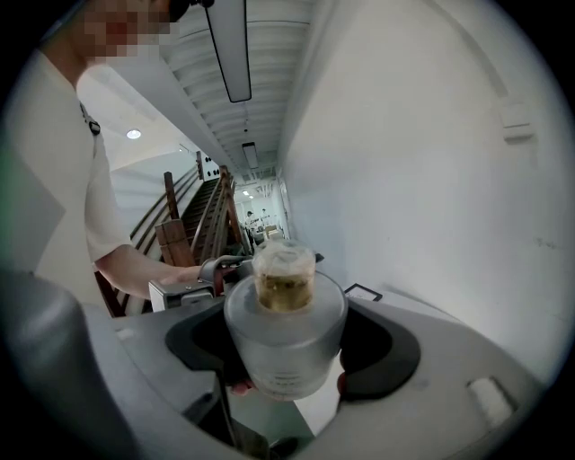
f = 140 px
Compare the depth of pixel (225, 233) and pixel (300, 201). Which is farther? -> pixel (225, 233)
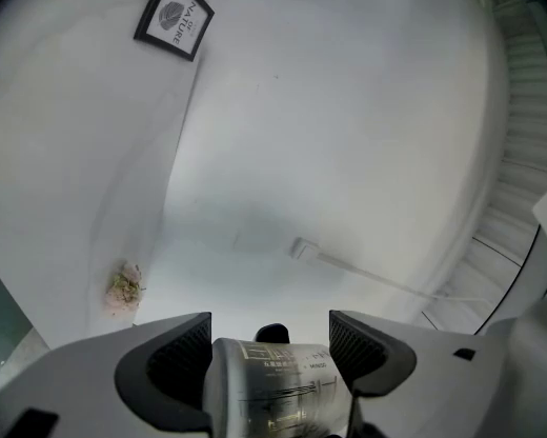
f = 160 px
Compare the depth of pixel (265, 102) and pixel (213, 276). Which is farther? -> pixel (213, 276)
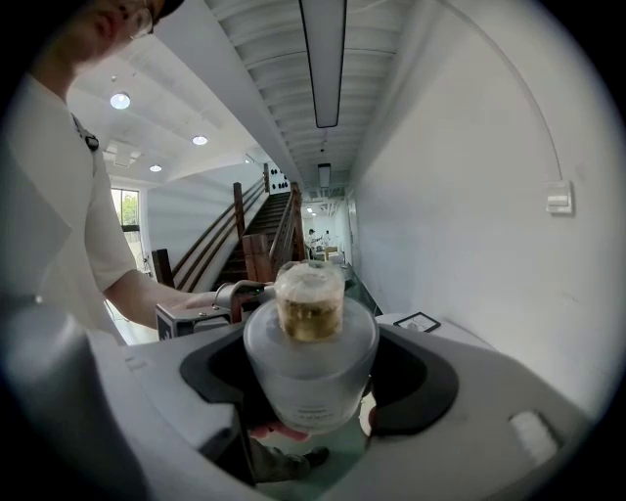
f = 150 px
Compare the depth of pixel (210, 232) and pixel (294, 193). Which is farther? -> pixel (294, 193)
